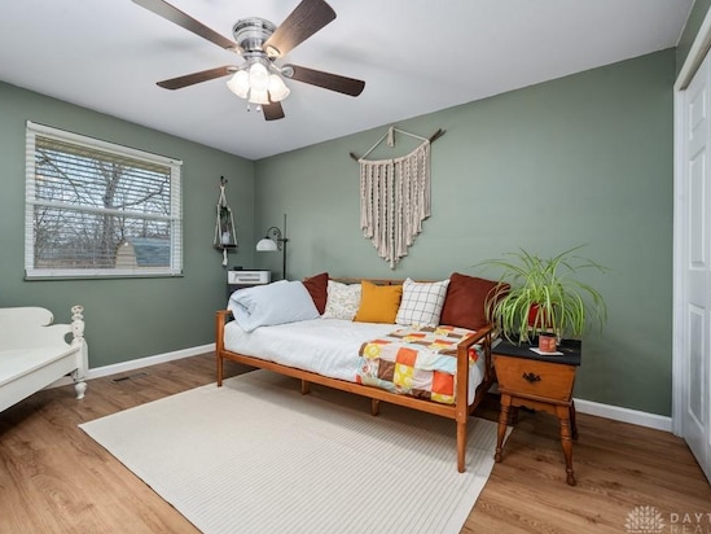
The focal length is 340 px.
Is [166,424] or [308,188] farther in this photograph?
[308,188]

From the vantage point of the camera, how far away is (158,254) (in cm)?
360

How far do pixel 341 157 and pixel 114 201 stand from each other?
229 centimetres

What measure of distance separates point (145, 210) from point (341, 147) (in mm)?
2155

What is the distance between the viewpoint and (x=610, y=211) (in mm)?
2343

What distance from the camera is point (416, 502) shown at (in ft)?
4.98

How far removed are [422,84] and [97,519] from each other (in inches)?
125

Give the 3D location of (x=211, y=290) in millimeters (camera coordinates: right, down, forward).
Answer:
(-1743, 289, 4086)

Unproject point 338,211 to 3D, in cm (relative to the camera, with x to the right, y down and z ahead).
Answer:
(-19, -62, 376)

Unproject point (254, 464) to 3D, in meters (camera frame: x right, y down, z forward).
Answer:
(-0.54, 1.05, 1.79)

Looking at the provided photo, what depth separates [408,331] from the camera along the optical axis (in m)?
2.48

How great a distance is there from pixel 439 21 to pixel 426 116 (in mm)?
1234

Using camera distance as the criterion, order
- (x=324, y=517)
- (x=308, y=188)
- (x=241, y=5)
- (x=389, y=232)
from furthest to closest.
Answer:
1. (x=308, y=188)
2. (x=389, y=232)
3. (x=241, y=5)
4. (x=324, y=517)

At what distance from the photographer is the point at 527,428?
86.3 inches

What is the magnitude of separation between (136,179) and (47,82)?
988mm

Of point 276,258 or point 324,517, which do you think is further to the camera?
point 276,258

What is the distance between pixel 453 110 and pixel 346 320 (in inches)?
83.0

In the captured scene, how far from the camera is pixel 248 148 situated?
4.09m

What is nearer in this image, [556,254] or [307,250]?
[556,254]

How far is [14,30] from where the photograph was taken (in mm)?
2007

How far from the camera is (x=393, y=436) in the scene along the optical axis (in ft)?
6.93

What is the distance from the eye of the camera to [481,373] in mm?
1993

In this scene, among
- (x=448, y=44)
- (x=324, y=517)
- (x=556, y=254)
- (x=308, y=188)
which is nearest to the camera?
(x=324, y=517)
